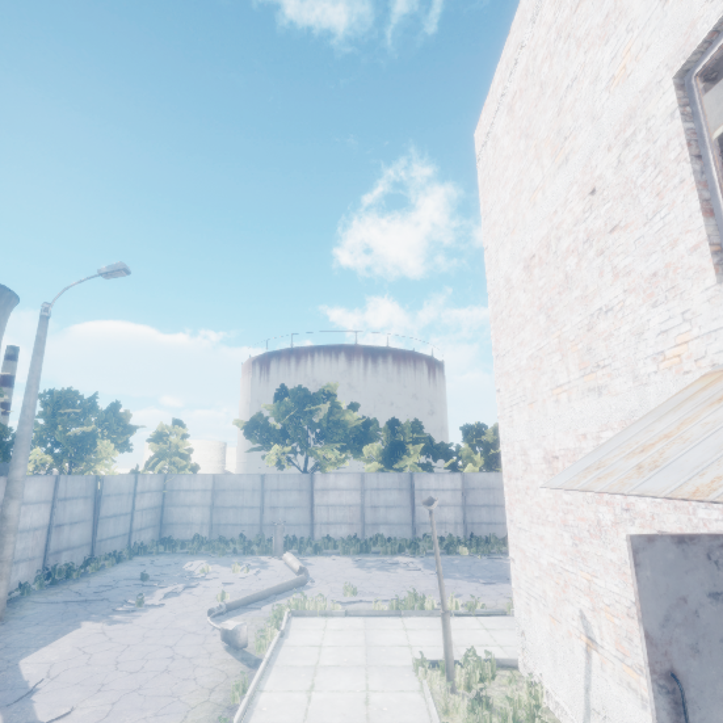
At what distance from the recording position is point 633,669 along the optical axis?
4787 millimetres

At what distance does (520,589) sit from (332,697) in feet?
13.0

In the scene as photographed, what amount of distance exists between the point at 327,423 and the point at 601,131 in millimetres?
21700

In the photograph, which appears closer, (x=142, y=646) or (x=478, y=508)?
(x=142, y=646)

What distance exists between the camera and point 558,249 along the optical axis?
21.8 ft

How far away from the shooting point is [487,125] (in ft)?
33.5

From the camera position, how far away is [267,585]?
1423cm

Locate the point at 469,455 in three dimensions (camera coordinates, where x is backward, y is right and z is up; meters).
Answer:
(-29.41, 7.52, -6.68)

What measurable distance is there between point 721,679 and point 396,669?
6.89m

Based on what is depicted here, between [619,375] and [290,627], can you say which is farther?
[290,627]

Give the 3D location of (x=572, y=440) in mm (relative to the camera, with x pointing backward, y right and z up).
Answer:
(-6172, 3084, -1163)

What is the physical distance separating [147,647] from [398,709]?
5.95 m

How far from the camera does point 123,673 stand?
794 cm

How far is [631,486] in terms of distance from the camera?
7.85ft

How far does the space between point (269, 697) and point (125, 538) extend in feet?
53.8

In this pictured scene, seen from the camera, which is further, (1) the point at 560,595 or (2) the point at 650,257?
(1) the point at 560,595

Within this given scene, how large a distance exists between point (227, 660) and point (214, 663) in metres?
0.26

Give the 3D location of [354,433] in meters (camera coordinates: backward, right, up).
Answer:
(-26.69, -0.43, -4.66)

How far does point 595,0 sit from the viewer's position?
5689 mm

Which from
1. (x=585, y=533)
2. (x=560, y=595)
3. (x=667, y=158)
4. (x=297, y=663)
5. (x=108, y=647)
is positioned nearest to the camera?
(x=667, y=158)

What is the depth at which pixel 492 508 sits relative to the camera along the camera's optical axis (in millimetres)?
24071

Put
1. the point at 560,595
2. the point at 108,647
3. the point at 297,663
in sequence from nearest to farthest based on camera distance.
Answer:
the point at 560,595
the point at 297,663
the point at 108,647

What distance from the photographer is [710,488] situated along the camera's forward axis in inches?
73.9
